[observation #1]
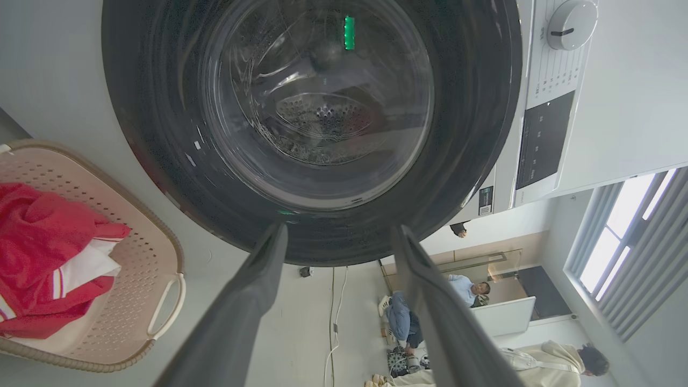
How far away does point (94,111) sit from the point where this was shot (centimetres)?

29

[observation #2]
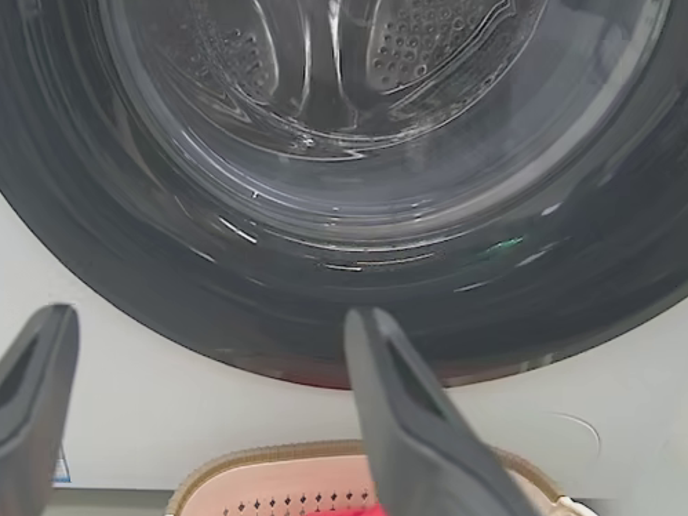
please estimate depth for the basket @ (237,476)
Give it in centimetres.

45

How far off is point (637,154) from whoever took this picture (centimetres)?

36

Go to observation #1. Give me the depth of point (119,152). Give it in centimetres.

33

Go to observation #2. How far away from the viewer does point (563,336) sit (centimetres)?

39

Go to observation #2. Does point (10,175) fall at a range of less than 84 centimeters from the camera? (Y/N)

Y.

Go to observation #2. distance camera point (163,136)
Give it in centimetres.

37

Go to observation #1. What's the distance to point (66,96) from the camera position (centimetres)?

28

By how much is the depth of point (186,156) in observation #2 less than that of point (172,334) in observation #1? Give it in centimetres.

16

